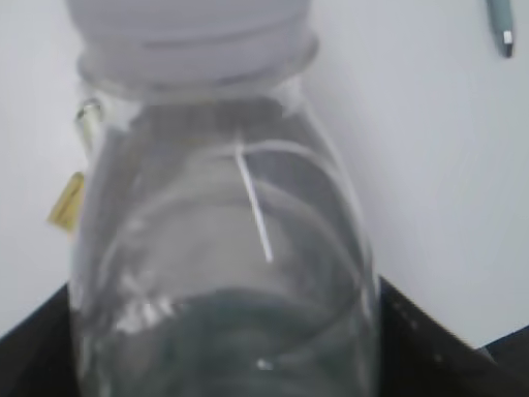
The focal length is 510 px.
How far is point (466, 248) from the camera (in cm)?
31.9
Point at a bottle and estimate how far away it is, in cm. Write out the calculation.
Location: (191, 73)
Endpoints: (86, 192), (348, 183)
Apparent span = √((348 - 86)² + (192 - 183)²) = 262 px
Physical span ≈ 15.5 cm
Distance from the camera = focal length · physical span / apparent span = 510 · 15.5 / 262 = 30.2 cm
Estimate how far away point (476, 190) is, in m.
0.313
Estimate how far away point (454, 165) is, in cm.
31.0
